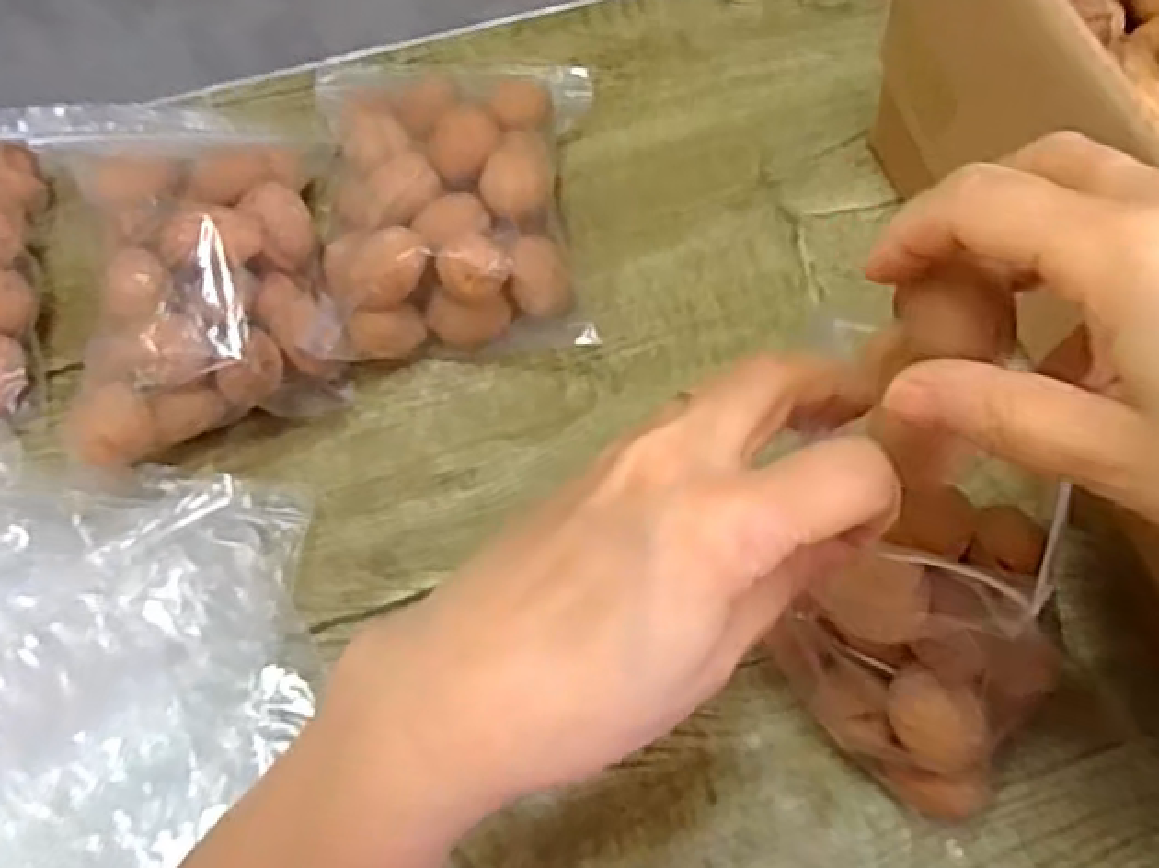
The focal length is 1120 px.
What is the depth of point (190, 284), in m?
0.483
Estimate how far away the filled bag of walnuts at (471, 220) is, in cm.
54.5
